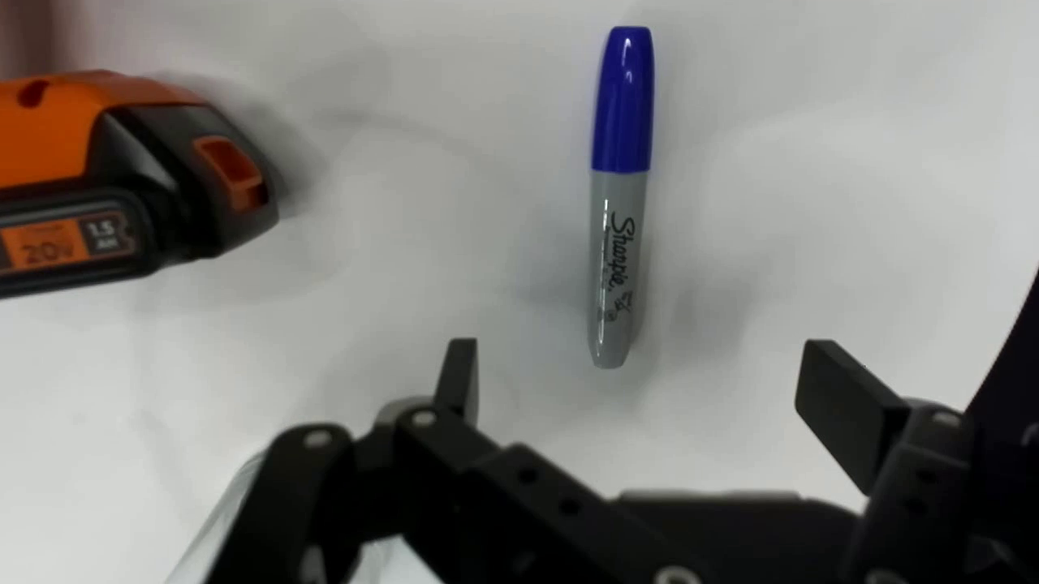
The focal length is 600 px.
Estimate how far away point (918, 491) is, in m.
0.088
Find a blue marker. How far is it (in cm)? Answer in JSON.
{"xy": [621, 198], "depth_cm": 21.9}
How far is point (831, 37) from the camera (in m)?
0.215
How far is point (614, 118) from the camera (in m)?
0.207
